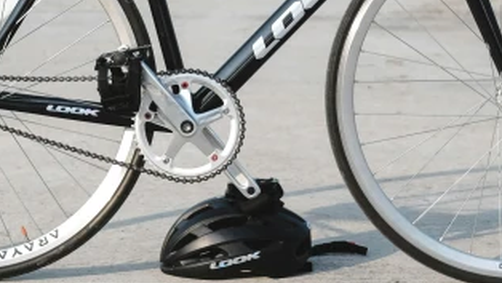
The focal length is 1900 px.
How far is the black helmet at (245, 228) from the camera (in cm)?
436.7
